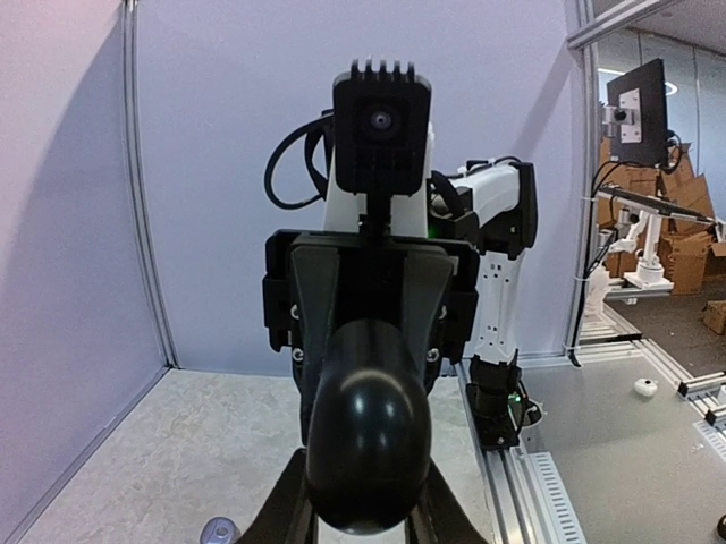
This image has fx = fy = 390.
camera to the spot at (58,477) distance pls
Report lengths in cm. 48.4cm from the camera.
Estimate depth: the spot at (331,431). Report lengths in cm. Roughly 6.5cm from the viewpoint.
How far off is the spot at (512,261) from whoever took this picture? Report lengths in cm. Somewhere near 52.4cm.
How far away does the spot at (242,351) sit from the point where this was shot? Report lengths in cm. 92.6cm, roughly.
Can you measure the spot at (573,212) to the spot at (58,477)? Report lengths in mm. approx 1170mm
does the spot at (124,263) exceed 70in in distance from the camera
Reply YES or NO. NO
